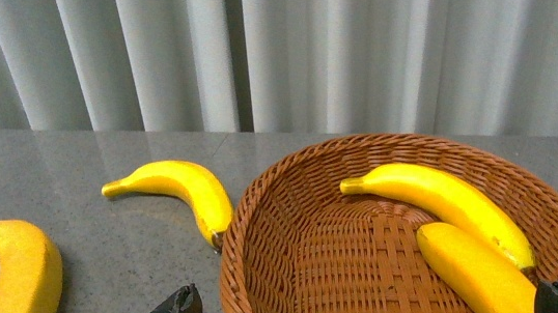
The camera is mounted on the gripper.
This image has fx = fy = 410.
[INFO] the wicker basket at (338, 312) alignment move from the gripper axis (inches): right: 0.1; down: 5.8
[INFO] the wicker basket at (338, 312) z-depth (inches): 11.6
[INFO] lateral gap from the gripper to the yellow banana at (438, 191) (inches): right: 3.9
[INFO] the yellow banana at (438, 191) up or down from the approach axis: down
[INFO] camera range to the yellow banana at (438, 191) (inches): 15.0
